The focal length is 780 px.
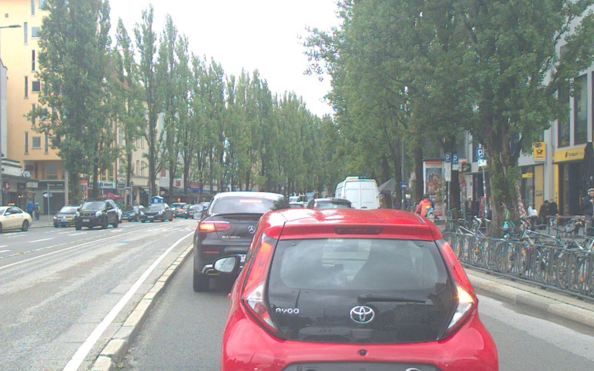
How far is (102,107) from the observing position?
78.1 m

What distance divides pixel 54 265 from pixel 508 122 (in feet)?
61.6

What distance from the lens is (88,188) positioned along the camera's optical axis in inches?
3051

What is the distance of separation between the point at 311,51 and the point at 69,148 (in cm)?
4625

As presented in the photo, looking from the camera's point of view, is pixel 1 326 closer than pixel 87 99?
Yes

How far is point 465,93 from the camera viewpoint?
29065 mm

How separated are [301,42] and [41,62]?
48.6 meters

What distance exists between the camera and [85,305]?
33.8 feet

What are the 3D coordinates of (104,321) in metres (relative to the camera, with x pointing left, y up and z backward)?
(2.23, -1.50, -8.93)

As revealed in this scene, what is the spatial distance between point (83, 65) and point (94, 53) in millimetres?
1589

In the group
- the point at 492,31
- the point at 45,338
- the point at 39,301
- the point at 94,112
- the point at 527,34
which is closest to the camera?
the point at 45,338

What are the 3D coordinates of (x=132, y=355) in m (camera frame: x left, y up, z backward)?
(1.63, -1.61, -7.68)

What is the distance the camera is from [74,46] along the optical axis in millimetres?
72458

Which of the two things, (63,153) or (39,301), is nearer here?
(39,301)

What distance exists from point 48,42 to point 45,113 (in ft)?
22.0

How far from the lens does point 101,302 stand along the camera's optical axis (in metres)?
10.7

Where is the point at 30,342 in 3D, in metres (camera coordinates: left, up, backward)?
(2.68, -1.51, -7.74)

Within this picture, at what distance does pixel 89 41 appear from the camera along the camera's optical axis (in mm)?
74657

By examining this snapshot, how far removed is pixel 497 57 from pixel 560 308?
65.3 ft

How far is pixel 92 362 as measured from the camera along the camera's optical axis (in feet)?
22.6

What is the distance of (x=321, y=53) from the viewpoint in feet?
107

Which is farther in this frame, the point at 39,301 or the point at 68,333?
the point at 39,301

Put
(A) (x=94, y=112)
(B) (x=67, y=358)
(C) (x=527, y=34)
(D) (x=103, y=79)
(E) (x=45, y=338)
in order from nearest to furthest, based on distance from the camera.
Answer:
(B) (x=67, y=358)
(E) (x=45, y=338)
(C) (x=527, y=34)
(A) (x=94, y=112)
(D) (x=103, y=79)
